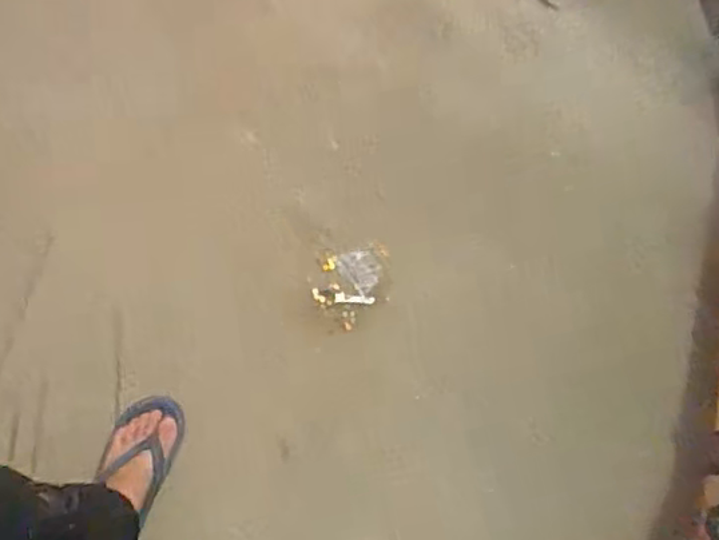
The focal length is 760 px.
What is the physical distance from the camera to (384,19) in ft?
4.869

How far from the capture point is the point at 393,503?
130.8 cm

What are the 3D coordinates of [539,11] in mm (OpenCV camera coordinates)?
(347, -499, 1472)

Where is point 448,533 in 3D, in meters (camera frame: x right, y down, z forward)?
(0.152, 0.450, 1.300)

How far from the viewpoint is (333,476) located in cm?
130.9

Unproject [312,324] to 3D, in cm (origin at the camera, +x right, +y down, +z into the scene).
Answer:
(-8.0, 9.2, 128.9)

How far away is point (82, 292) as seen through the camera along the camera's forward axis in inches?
49.81

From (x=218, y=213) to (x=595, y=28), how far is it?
2.636ft

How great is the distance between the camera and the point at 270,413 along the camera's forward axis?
1.307 meters

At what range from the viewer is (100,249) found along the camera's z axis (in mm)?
1288

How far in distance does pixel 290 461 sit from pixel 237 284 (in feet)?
1.044

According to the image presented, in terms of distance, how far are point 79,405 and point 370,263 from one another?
0.532m

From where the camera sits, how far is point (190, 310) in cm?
127.7

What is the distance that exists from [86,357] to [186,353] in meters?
0.162

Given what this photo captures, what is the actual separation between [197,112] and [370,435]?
2.146 ft

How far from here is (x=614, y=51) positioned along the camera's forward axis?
4.854 feet

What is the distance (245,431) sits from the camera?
4.281 ft

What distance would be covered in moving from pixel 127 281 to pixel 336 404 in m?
0.410
